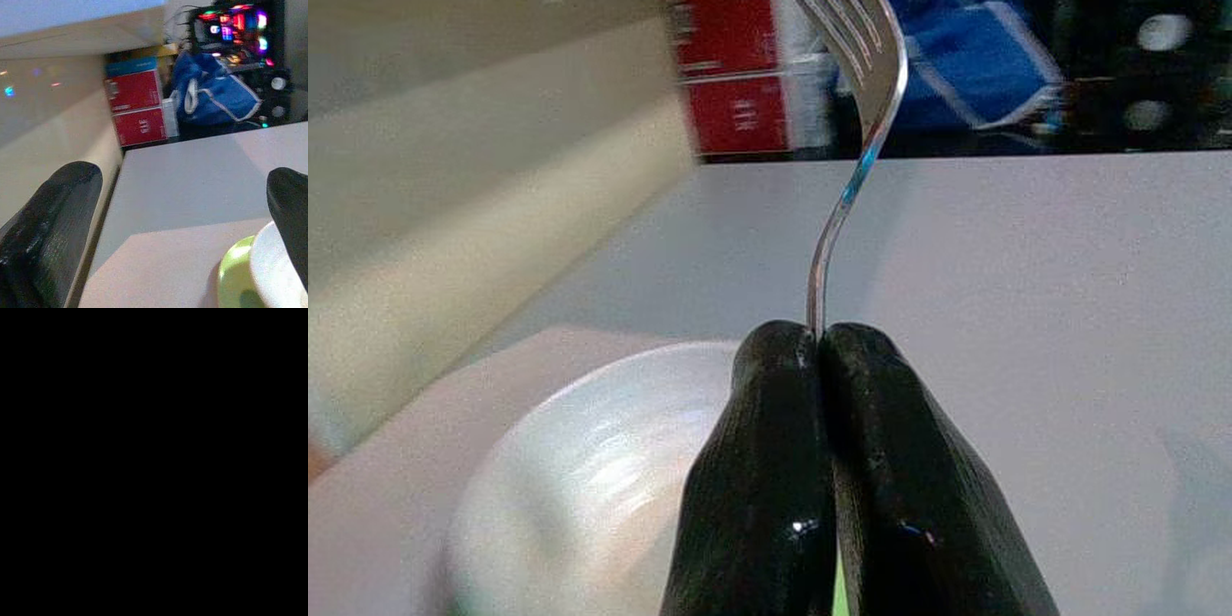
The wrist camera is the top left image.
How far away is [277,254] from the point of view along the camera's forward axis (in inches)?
9.68

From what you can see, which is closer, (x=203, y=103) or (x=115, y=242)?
(x=115, y=242)

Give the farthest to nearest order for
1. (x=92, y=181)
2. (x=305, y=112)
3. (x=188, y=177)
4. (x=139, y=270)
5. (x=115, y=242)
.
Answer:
1. (x=305, y=112)
2. (x=188, y=177)
3. (x=115, y=242)
4. (x=139, y=270)
5. (x=92, y=181)

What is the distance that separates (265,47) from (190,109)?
59.2cm

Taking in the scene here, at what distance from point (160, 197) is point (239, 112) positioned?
1.514 ft

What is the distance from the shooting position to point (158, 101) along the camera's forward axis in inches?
29.10

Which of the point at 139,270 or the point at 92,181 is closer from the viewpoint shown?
the point at 92,181

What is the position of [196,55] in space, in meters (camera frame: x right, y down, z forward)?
(0.131, -0.300, 0.796)

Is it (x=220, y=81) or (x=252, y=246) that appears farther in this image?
(x=220, y=81)

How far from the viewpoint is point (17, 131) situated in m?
0.291

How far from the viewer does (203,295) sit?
0.272 m

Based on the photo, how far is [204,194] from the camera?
17.74 inches

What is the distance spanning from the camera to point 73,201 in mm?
75

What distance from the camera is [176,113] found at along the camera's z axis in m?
0.782

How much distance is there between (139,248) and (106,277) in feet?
0.186

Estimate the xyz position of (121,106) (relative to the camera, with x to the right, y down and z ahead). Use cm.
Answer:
(-9.1, -13.3, 74.2)

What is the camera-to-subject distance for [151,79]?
724 millimetres

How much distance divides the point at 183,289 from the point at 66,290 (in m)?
0.244

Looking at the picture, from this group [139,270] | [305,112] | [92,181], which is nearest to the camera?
[92,181]

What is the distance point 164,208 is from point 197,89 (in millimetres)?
461

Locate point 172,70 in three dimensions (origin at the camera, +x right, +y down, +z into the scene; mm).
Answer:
(60, -273, 857)

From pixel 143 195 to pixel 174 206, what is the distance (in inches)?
2.96

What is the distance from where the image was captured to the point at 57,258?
0.216ft
